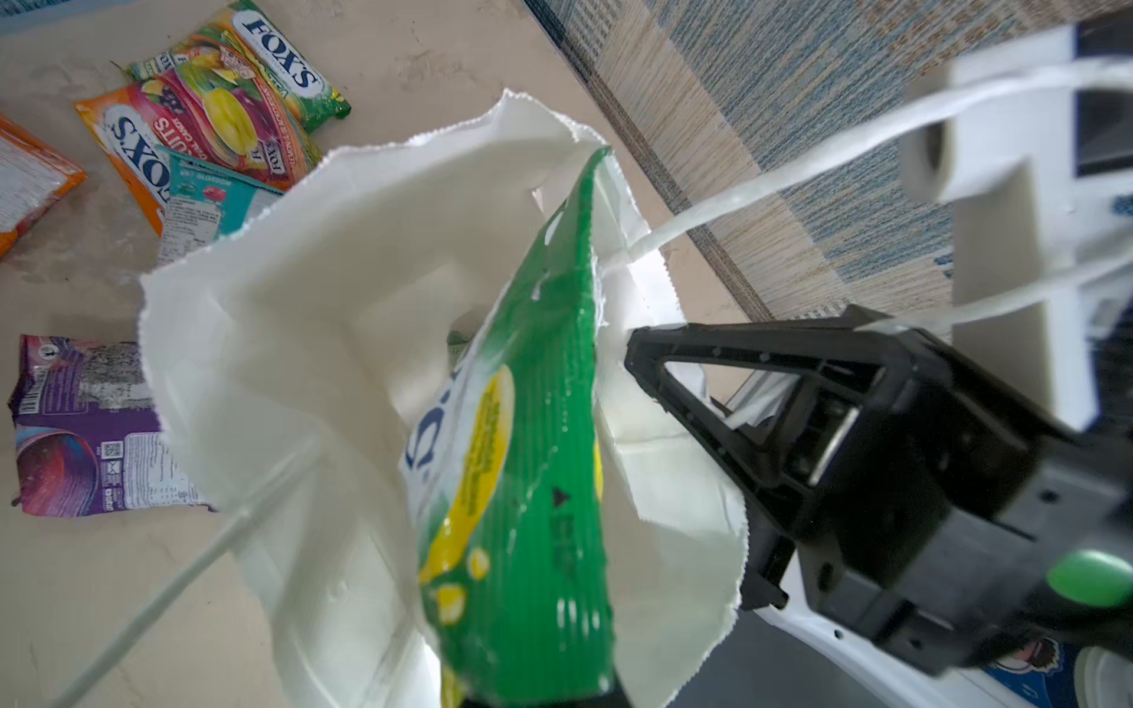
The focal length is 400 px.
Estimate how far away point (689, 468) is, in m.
0.166
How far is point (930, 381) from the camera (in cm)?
10.5
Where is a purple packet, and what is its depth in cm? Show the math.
Location: (96, 463)
Opposite edges: (95, 341), (111, 511)
Apparent size = √((111 - 95)² + (511 - 341)²) = 171 px
Actual size ≈ 12.2 cm
Depth = focal length · actual size / apparent size = 400 · 12.2 / 171 = 28.5 cm
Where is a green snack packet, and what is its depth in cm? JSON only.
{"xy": [238, 28], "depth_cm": 38.5}
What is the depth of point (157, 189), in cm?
34.7
